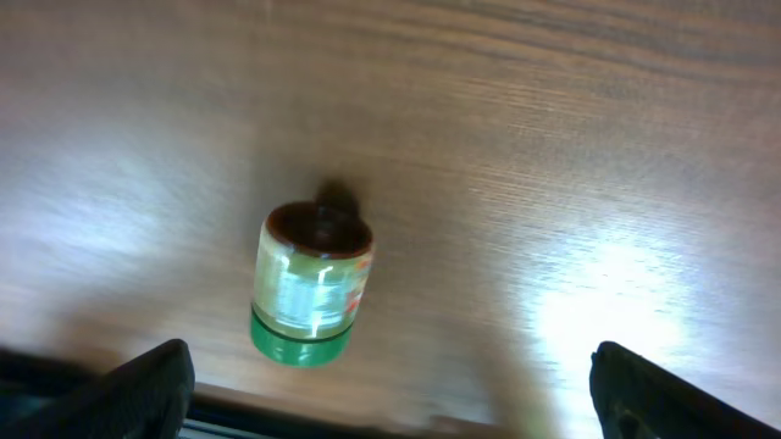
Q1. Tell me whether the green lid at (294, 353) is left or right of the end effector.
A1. left

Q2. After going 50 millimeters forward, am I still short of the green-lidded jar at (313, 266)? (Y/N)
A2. Y

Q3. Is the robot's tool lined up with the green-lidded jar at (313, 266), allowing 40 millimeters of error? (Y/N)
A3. N

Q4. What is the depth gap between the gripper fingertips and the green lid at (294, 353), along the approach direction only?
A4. 100 millimeters

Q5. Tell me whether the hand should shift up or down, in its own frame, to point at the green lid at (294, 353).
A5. down

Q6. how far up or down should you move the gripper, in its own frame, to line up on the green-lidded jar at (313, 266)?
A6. down: 36 millimeters

